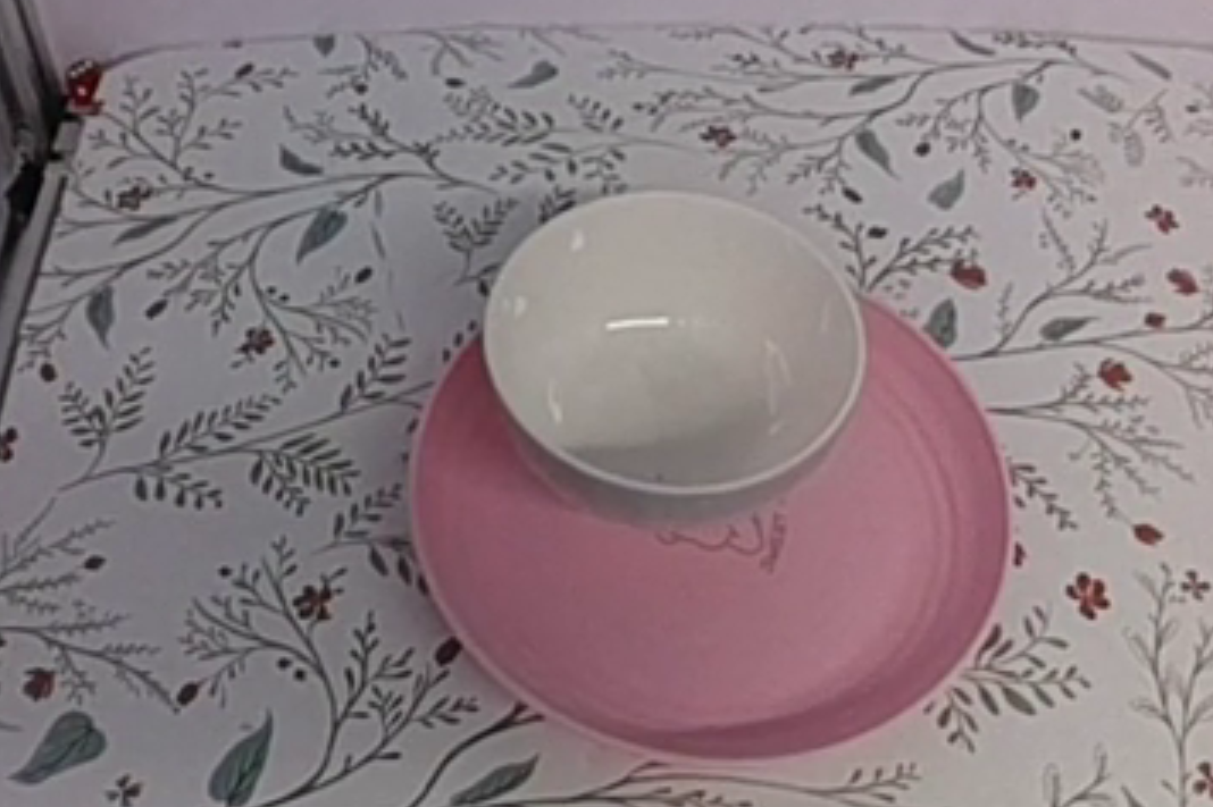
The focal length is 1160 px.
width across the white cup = 11 centimeters.
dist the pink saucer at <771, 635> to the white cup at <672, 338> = 11 centimeters.
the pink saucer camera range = 36 centimeters.
